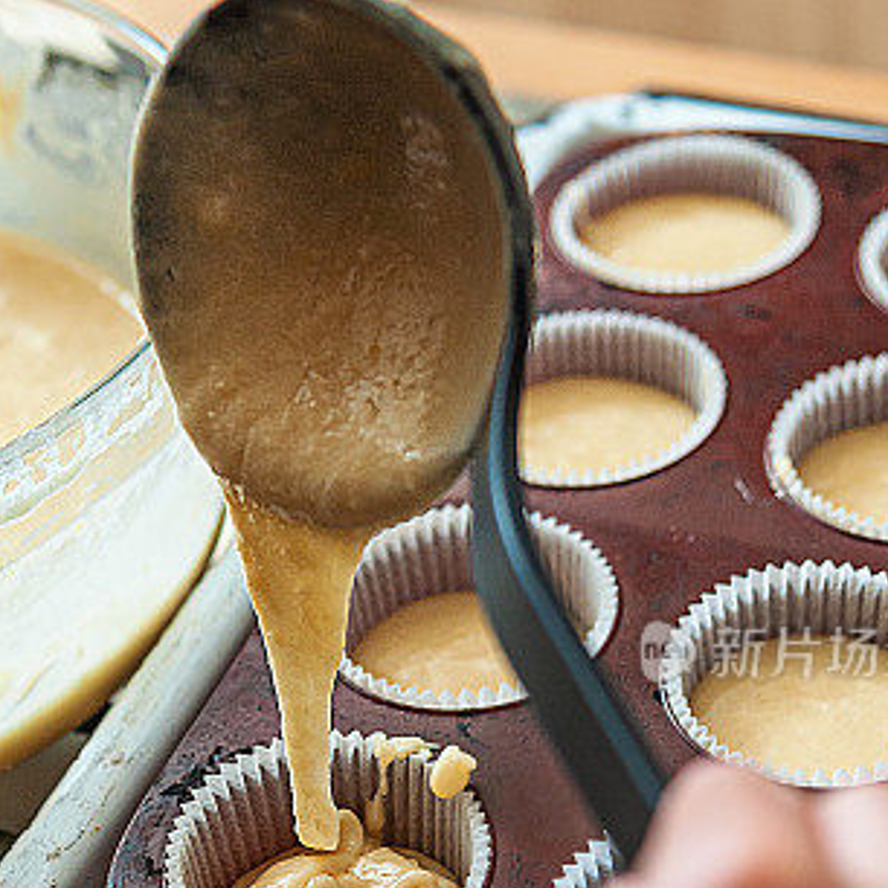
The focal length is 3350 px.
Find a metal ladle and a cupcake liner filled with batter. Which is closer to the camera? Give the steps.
Metal ladle: at (352, 280), depth ≈ 66.5 cm
Cupcake liner filled with batter: at (822, 674), depth ≈ 74.4 cm
Comparison: 66.5 < 74.4
Closer to the camera: metal ladle
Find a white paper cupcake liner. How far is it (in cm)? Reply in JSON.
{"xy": [265, 834], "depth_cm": 70.7}
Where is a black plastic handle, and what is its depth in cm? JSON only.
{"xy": [547, 622], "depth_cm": 56.7}
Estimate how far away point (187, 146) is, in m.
0.662
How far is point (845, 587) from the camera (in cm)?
74.6
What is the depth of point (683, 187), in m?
0.894
